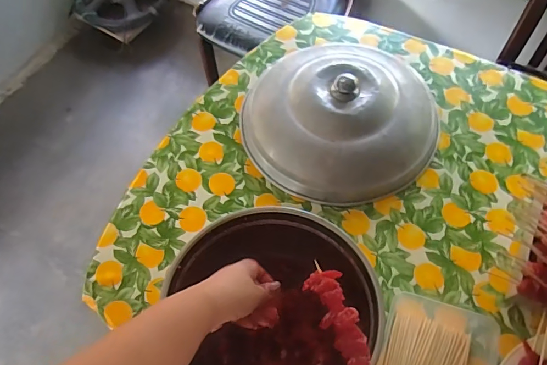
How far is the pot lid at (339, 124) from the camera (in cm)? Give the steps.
Edge pixels: (239, 124), (439, 124)
True size ≈ 35.6 cm
Apparent size = 439 − 239 = 200 px
Focal length ≈ 410 px
Distance from the camera = focal length × true size ÷ apparent size = 410 × 35.6 ÷ 200 = 73.0 cm
